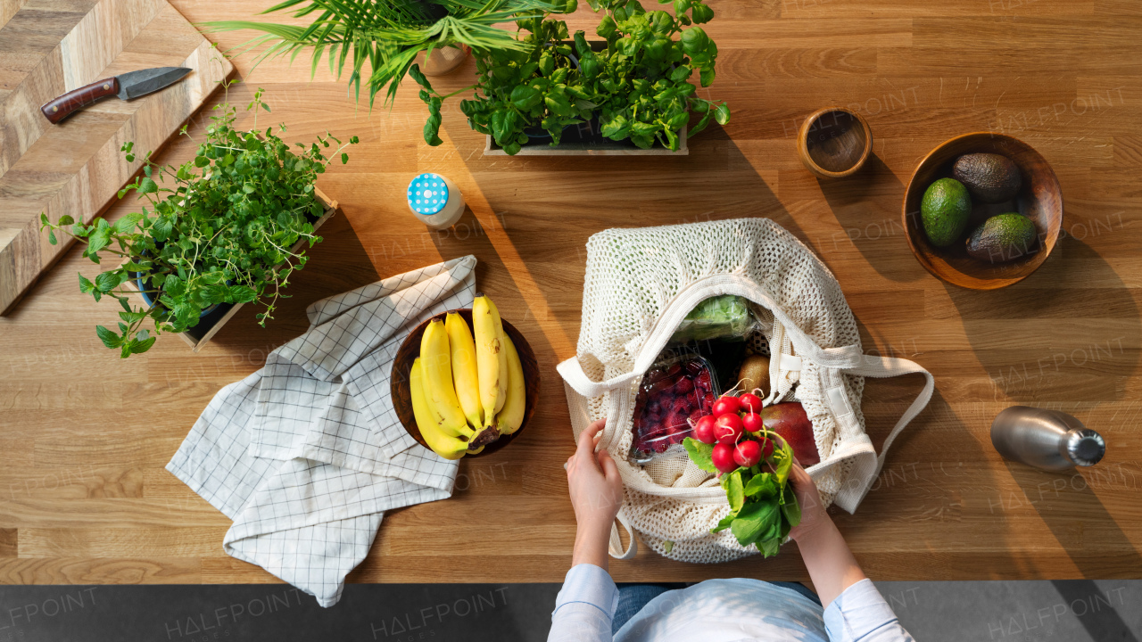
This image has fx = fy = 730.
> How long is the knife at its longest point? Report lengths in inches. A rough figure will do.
8 inches.
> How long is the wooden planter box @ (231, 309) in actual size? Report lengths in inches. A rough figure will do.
10 inches.
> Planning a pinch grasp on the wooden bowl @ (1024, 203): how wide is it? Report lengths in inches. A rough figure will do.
8 inches.
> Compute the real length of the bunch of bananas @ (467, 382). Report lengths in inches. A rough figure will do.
8 inches.
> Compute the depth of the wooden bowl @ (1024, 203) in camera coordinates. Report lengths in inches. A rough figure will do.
36 inches.
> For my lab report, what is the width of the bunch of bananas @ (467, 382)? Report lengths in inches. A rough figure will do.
5 inches.
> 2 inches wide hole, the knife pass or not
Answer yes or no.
Yes.
